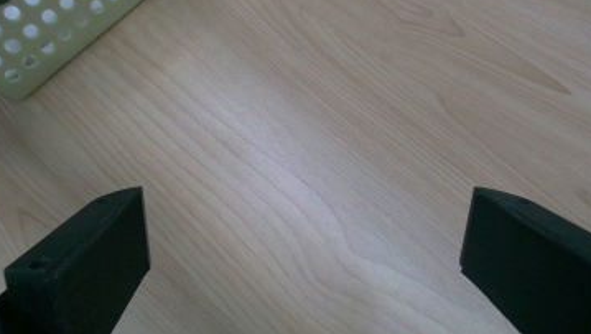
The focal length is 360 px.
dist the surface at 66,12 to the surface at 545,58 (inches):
12.4
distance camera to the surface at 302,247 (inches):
7.9
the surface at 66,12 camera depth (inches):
9.2
